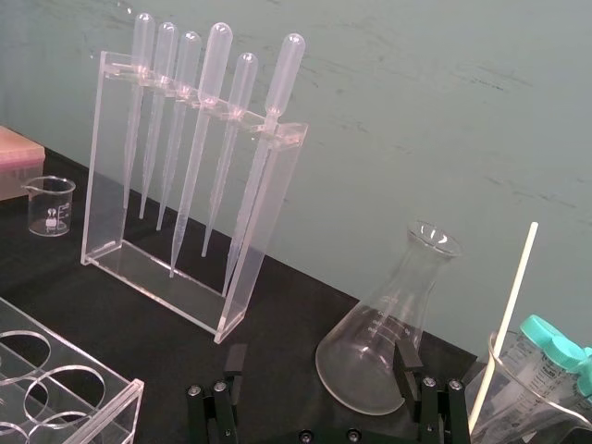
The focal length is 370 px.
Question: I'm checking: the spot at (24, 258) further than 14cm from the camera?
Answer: Yes

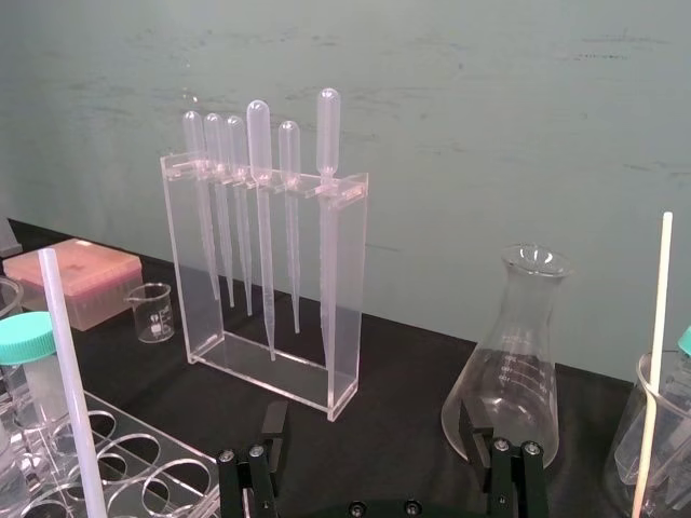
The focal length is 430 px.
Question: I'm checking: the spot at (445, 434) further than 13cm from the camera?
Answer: Yes

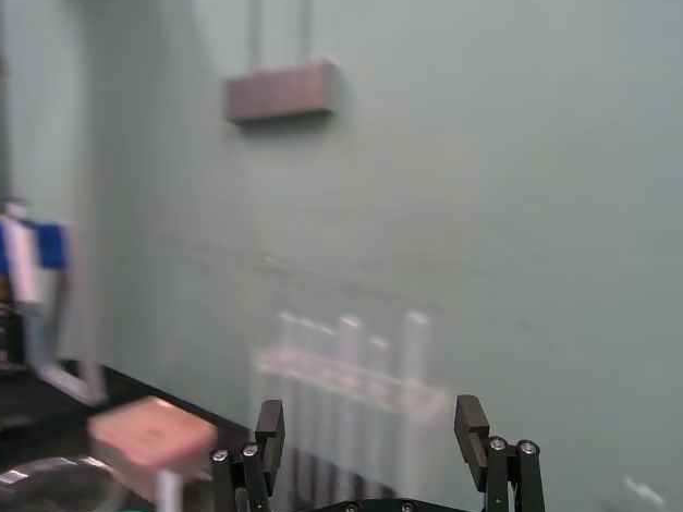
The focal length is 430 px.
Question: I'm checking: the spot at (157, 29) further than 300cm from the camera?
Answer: No

